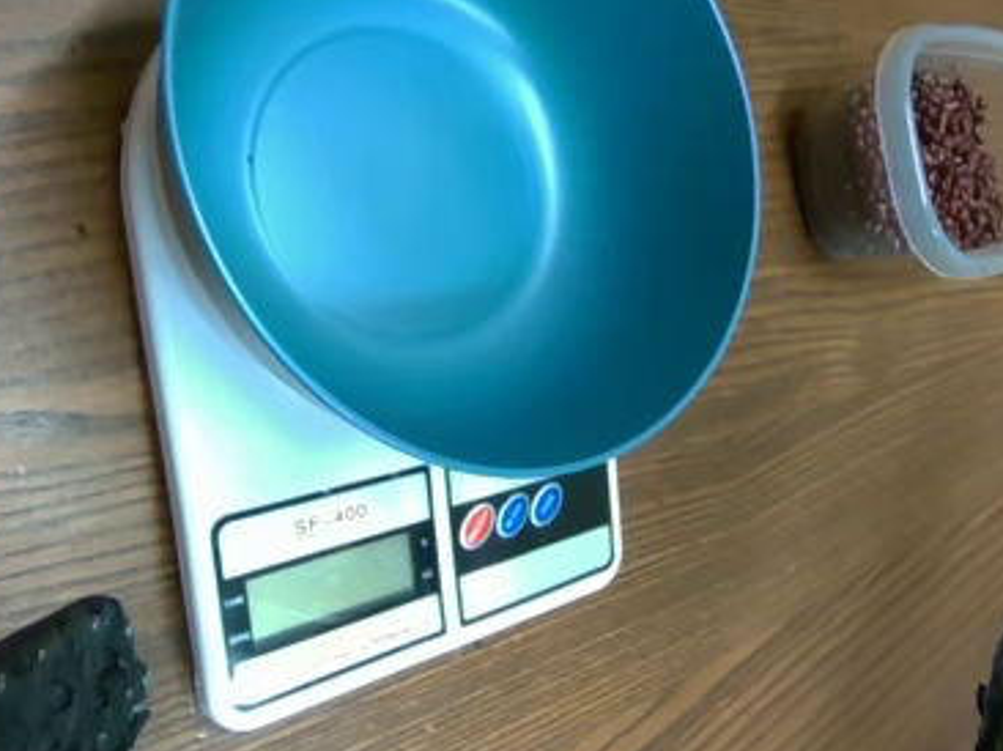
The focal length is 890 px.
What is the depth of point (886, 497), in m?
0.47
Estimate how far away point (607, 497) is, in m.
0.33
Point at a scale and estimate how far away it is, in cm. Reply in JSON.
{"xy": [371, 560], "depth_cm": 26.7}
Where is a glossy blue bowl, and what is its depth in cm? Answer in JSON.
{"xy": [456, 108], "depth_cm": 27.4}
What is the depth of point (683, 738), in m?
0.36
